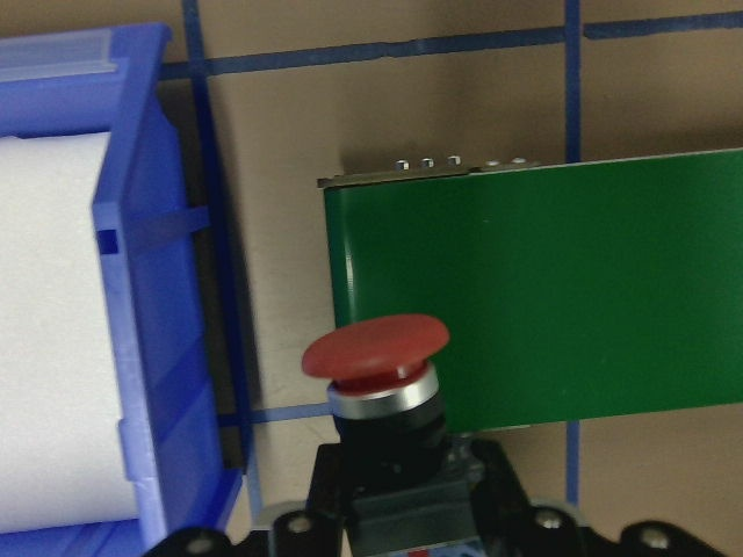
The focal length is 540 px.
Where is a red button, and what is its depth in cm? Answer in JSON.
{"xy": [375, 354], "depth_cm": 14.3}
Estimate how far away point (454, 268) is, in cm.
30.5
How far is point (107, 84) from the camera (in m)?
0.280
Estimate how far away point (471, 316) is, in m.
0.311
